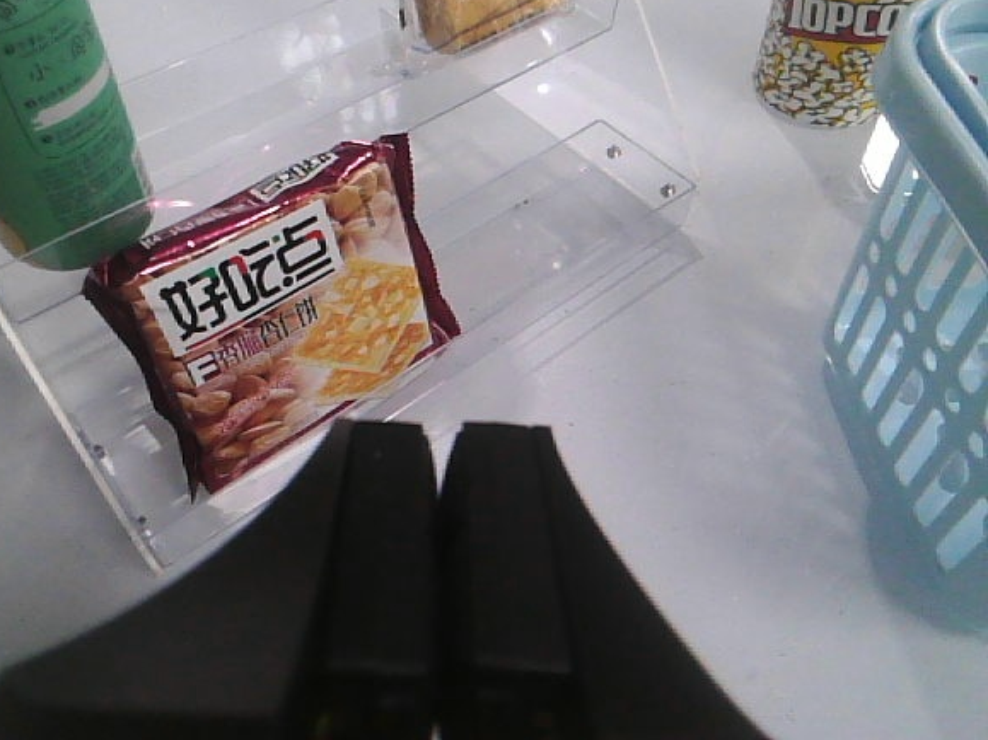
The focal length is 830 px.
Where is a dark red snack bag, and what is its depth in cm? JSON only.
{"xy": [268, 312], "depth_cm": 34.6}
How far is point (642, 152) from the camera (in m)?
0.551
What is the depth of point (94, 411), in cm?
42.0
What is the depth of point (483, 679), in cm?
7.1
